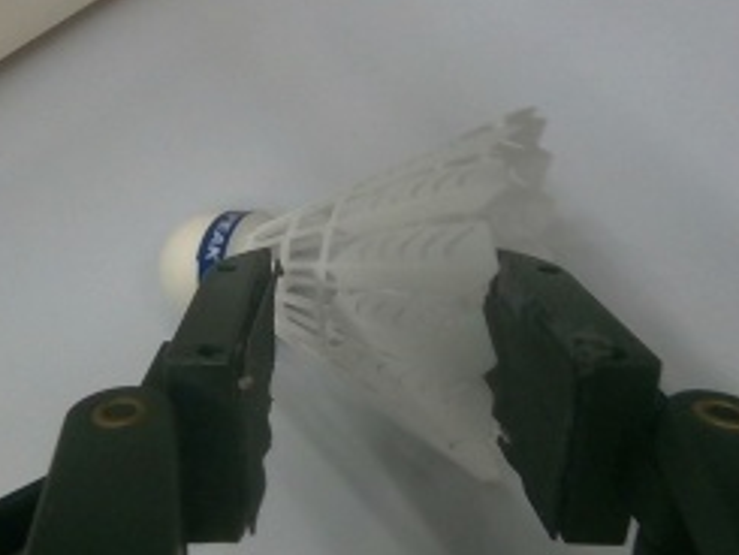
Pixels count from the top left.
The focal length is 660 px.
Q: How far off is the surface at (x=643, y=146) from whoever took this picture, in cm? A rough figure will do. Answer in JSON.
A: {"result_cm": 17}
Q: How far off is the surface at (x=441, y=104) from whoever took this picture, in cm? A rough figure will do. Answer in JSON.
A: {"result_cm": 18}
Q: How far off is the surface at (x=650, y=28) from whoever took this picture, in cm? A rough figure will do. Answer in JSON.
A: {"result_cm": 18}
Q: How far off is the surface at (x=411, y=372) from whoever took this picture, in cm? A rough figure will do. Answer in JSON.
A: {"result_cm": 11}
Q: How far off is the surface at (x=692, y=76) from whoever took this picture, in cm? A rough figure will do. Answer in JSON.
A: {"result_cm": 18}
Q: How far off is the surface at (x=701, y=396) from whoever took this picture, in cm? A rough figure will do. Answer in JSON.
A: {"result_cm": 8}
